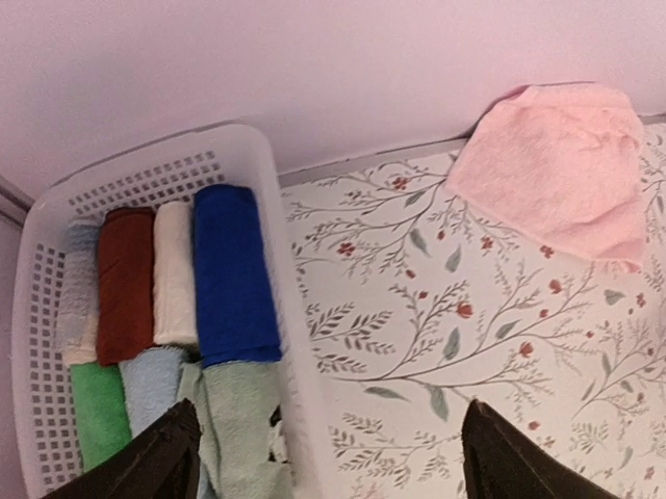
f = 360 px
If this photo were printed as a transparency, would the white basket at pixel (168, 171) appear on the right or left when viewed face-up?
left

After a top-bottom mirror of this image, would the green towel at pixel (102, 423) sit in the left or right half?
left

